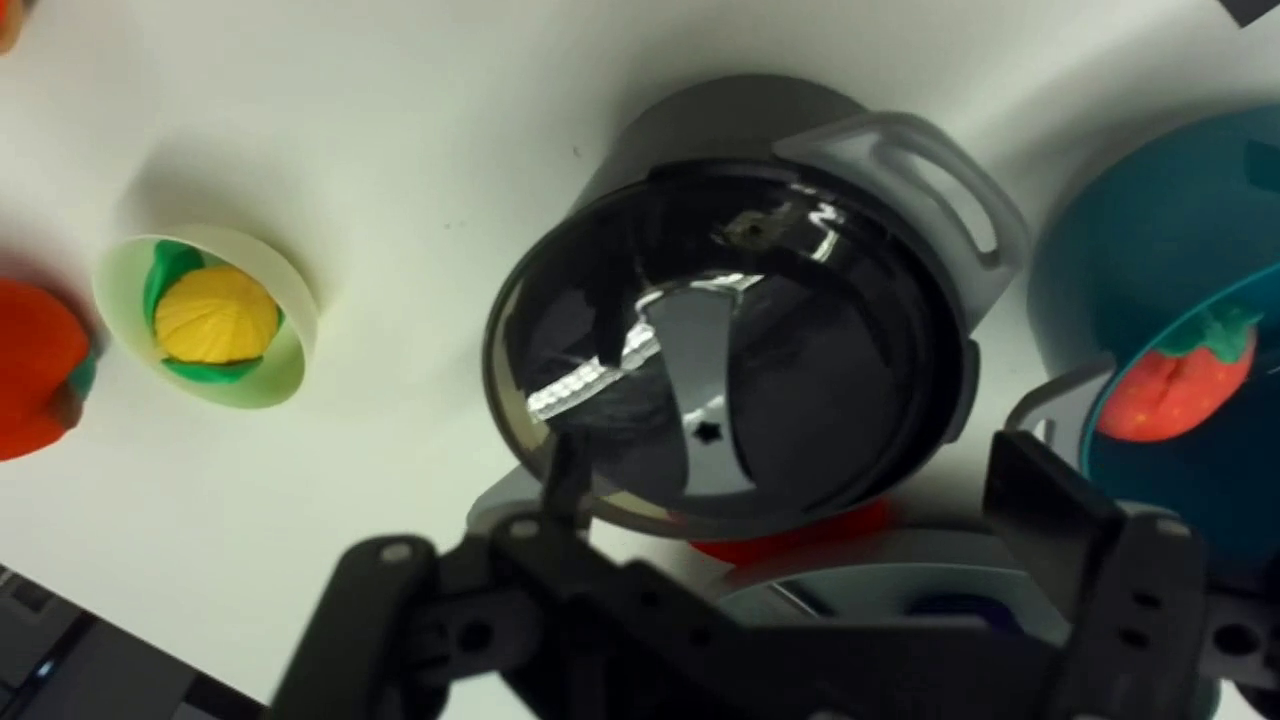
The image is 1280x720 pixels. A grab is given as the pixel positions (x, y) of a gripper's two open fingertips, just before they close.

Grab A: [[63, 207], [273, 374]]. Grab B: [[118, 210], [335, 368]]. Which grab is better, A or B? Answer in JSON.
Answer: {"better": "B", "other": "slips"}

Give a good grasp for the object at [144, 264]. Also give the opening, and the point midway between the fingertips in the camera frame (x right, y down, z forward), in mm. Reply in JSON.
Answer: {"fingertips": [[107, 230], [312, 391]], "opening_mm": 90, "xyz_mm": [-164, -18, 282]}

